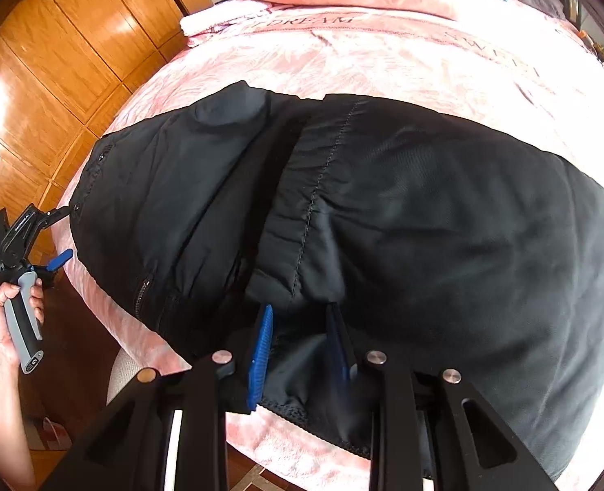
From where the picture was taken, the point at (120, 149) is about 24.2 cm away.
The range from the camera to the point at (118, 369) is 20.6 cm.
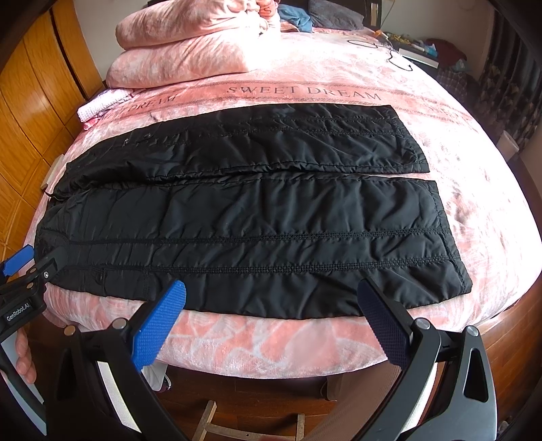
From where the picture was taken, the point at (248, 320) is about 21.5 cm away.
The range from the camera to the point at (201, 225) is 27.3 cm.
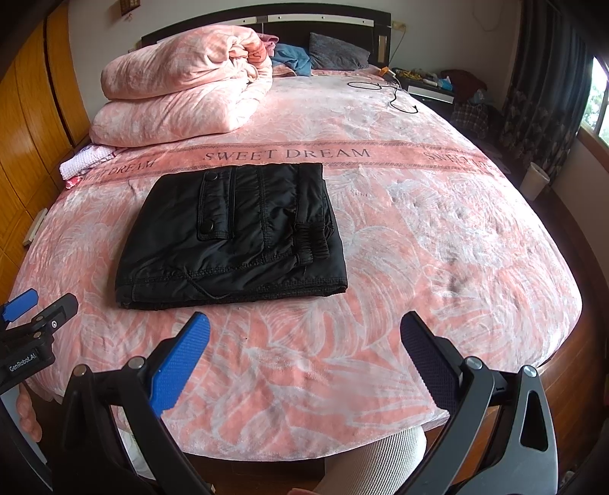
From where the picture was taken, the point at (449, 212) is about 41.5 cm away.
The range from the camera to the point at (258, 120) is 66.4 cm.
